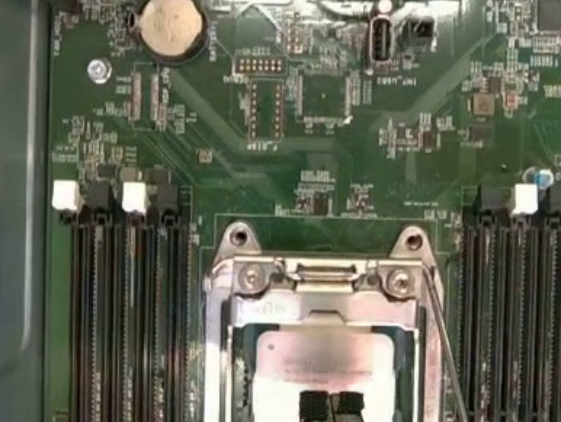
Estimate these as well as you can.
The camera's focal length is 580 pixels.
Along the camera's viewing axis, the green circuit board @ [320, 115] is 0.184 m out.
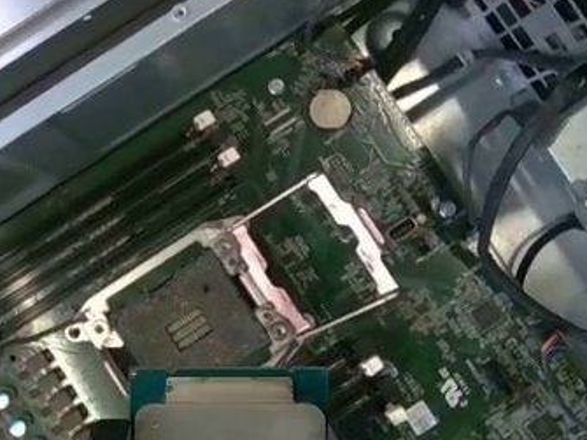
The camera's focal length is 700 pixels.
Along the camera's viewing axis, the cpu cover @ [316, 262] is 0.339 m out.
